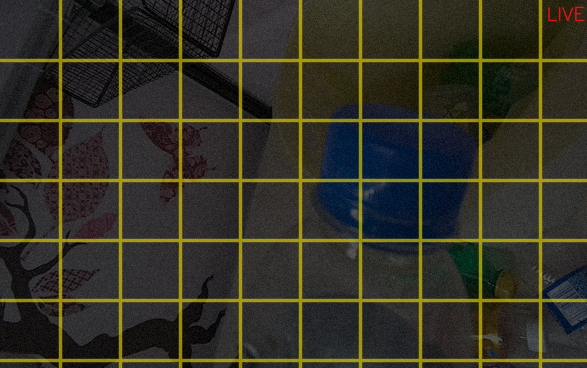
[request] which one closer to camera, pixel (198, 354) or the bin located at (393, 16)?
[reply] That would be the bin located at (393, 16).
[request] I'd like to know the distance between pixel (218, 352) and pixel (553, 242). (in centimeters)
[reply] Estimated: 65.6 cm.
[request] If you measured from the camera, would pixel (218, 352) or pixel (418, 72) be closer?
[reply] Pixel (418, 72) is nearer the lens.
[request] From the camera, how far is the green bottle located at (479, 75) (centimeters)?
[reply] About 36.1 cm from the camera.
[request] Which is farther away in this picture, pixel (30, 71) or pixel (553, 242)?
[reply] It would be pixel (30, 71).
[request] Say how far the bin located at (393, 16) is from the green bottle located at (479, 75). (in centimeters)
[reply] About 12.0 cm apart.
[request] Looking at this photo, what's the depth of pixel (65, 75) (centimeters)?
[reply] Looks like 61.4 cm.
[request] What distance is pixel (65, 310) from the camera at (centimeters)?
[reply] Roughly 63.9 cm.
